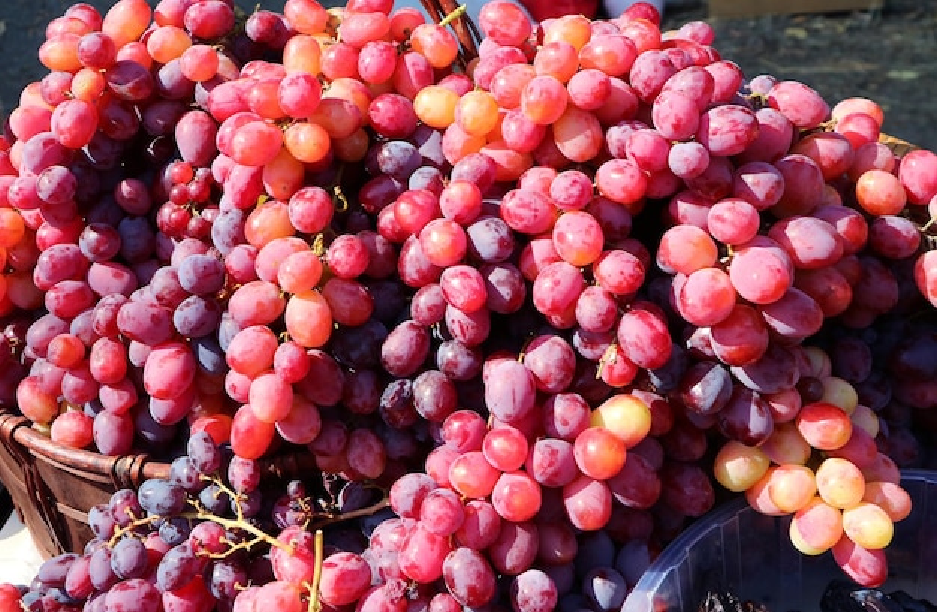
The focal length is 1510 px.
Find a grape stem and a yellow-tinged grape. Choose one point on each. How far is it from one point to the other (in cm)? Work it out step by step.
Grape stem: pixel (352, 513), depth ≈ 64.8 cm
Yellow-tinged grape: pixel (816, 527), depth ≈ 61.6 cm
Difference in the image plane ≈ 19.2 cm
Depth difference = 64.8 - 61.6 = 3.2 cm
Total distance = √(difference in the image plane² + depth difference²) = √(19.2² + 3.2²) = 19.5 cm
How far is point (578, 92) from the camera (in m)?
0.616
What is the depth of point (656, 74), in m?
0.621
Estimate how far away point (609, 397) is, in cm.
62.8
